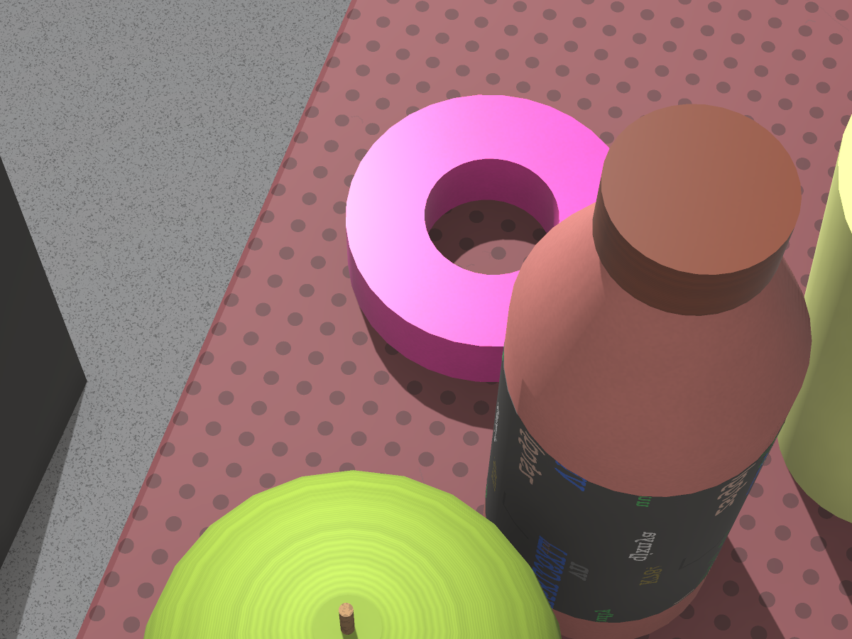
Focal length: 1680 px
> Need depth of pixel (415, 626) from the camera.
29.5 cm
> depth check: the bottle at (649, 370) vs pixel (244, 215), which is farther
Pixel (244, 215)
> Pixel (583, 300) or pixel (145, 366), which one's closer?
Pixel (583, 300)
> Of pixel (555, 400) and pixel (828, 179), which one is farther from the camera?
Pixel (828, 179)
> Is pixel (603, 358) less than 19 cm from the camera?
No
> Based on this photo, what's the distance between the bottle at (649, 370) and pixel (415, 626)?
6.5 cm
